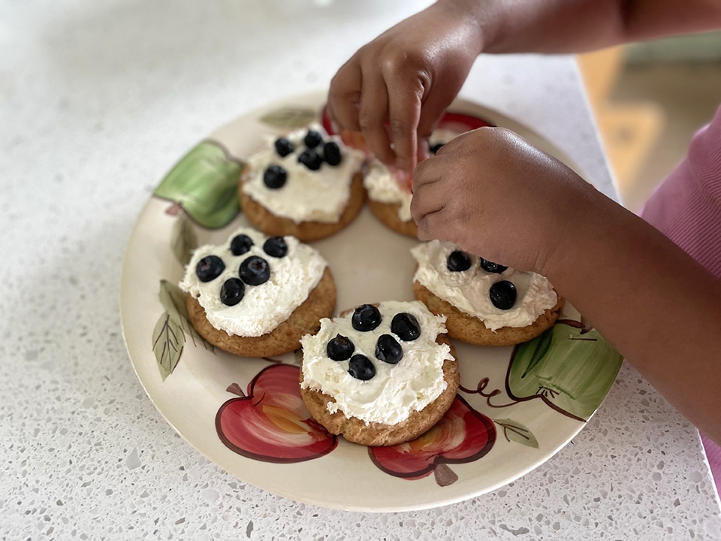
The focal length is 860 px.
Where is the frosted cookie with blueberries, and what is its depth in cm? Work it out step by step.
Location: (380, 373)
Endpoints: (300, 391), (454, 356)
Span in the image = sqrt((454 - 300)^2 + (391 - 356)^2) = 158 px
Physical span: about 7.3 cm
Depth = focal length * physical span / span in the image = 860 * 7.3 / 158 = 39.7 cm
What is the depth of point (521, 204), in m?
0.364
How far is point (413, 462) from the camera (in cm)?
38.1
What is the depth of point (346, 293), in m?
0.465
